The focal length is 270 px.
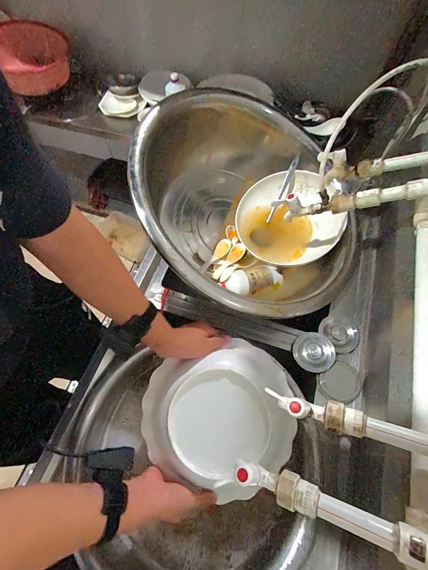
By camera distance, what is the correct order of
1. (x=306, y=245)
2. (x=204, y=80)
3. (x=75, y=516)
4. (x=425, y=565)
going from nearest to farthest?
(x=425, y=565), (x=75, y=516), (x=306, y=245), (x=204, y=80)

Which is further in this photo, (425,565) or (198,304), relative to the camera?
(198,304)

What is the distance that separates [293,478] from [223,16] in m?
0.976

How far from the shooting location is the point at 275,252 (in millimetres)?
751

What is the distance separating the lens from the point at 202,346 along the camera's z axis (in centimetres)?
49.6

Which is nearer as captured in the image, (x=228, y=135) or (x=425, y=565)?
(x=425, y=565)

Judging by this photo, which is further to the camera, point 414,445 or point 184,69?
point 184,69

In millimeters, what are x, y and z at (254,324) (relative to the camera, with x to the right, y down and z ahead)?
(95, 92, 613)

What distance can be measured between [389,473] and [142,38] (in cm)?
148.6

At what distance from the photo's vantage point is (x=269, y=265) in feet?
2.347

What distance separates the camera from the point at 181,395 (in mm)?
473

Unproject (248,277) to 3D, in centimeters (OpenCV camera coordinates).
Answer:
(8.7, -1.6, 67.6)

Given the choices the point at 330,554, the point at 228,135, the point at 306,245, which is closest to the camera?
the point at 330,554

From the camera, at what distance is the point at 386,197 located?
0.522 metres

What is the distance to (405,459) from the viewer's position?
0.351m

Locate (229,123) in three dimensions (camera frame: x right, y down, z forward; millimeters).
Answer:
(47, -474, 796)

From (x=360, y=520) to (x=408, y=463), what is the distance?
0.109 m

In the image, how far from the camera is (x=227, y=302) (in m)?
0.513

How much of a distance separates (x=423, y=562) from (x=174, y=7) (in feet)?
4.347

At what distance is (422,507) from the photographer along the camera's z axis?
0.321 metres

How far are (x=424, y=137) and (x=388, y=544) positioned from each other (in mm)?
877

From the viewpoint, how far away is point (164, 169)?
75.0 centimetres

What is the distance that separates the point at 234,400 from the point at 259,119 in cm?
73.2
